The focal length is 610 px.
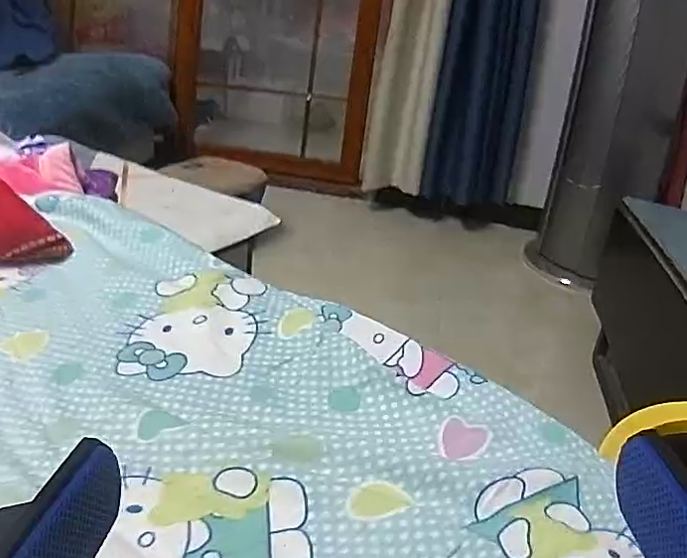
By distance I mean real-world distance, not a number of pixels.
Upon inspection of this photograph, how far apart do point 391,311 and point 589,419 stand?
0.60 metres

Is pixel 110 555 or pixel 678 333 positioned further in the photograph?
pixel 678 333

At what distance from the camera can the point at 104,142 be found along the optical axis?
1881mm

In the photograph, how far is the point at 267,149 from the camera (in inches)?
102.21

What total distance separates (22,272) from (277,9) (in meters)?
2.20

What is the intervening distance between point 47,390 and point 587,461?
0.31 m

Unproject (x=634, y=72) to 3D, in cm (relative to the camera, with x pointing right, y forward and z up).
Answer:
(86.9, 161.3, 62.0)

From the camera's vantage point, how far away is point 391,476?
0.29 m

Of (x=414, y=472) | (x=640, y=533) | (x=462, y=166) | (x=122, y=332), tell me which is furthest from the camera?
(x=462, y=166)

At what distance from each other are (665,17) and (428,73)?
2.686 feet

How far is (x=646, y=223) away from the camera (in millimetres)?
1176

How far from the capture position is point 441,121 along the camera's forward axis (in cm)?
203.5

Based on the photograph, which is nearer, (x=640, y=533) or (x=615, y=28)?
(x=640, y=533)

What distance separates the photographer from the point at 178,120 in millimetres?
2479

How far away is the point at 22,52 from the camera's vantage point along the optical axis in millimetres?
2026

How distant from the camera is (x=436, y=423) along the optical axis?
0.34m

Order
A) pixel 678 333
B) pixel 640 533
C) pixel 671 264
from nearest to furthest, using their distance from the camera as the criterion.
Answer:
1. pixel 640 533
2. pixel 678 333
3. pixel 671 264

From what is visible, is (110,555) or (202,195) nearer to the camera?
(110,555)

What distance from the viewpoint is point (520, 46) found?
1940 millimetres

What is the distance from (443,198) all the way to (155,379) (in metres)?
1.95

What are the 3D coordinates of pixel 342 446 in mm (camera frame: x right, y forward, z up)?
(-1, 305, -85)

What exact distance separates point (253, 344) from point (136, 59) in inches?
81.65

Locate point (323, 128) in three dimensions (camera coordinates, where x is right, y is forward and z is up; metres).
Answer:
(-0.086, 2.503, 0.628)
